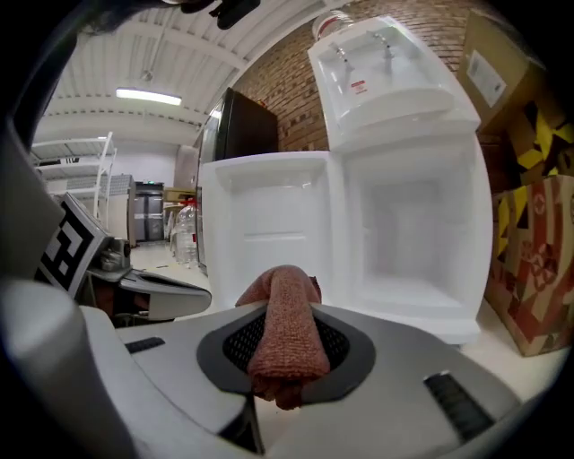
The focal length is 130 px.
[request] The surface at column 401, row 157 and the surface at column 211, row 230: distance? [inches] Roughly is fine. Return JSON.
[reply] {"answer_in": 17}
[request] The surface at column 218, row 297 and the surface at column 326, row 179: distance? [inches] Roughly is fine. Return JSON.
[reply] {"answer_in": 14}
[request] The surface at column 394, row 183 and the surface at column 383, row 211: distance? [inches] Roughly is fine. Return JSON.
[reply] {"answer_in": 3}
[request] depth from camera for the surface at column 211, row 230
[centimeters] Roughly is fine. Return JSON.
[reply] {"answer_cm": 27}
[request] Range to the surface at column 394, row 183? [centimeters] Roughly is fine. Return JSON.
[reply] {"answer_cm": 32}
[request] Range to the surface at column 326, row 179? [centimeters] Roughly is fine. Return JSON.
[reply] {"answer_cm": 27}
